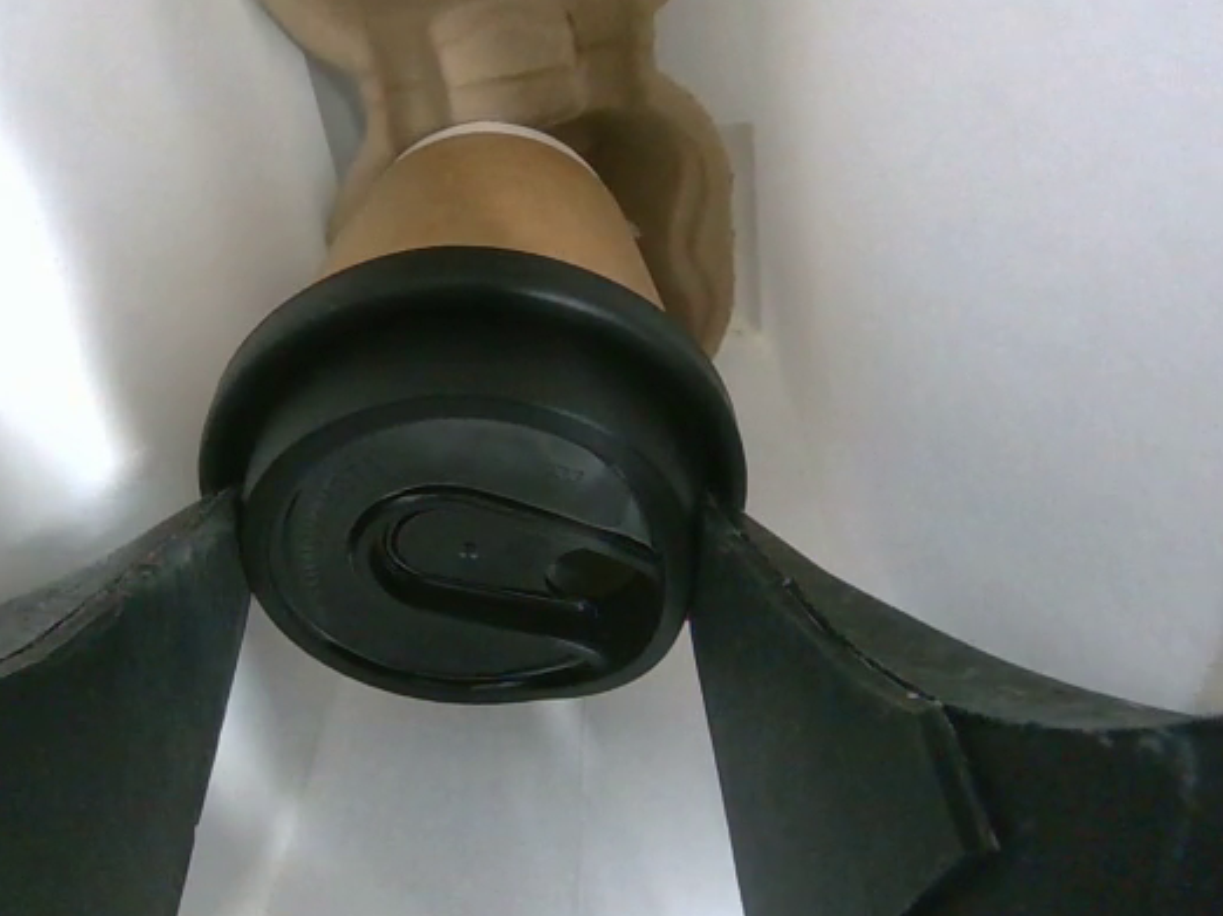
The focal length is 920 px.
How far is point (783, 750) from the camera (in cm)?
9.5
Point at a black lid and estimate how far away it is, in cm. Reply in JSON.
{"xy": [472, 441], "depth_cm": 12.6}
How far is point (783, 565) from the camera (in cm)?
10.8
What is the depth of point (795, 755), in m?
0.092
